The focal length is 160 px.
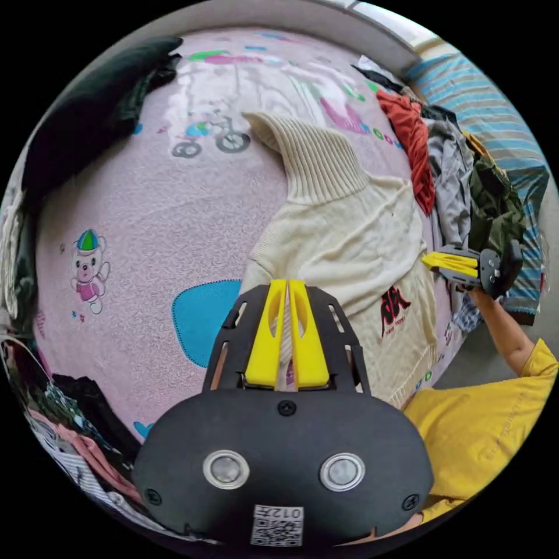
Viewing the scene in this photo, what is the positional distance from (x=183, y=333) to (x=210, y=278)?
0.357ft

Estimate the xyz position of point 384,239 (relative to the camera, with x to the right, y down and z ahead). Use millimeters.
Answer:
(241, -105, 333)

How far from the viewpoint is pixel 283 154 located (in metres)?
0.241

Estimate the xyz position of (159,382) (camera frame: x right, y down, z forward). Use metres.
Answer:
(-0.236, 0.188, 0.229)

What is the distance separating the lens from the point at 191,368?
0.248m

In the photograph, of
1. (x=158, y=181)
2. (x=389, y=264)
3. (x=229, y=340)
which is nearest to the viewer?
(x=229, y=340)

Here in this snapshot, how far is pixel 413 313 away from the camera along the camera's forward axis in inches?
15.33

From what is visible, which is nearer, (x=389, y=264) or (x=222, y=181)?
(x=222, y=181)

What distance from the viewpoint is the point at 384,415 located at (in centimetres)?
4.1

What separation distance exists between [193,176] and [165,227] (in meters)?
0.106

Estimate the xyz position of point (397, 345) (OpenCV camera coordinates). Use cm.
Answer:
(32.5, 17.0, 37.5)

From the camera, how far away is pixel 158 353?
0.230 meters

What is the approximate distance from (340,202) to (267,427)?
1.147 feet

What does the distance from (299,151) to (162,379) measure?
49.9 cm

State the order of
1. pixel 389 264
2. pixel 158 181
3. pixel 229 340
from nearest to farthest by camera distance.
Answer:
pixel 229 340 < pixel 158 181 < pixel 389 264

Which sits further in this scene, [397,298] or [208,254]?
[397,298]

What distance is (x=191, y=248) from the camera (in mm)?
243

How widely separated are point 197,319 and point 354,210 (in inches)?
14.40

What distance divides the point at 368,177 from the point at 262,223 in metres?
0.293

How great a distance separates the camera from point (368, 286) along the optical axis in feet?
1.007

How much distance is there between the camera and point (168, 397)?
232 mm

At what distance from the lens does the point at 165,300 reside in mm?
233
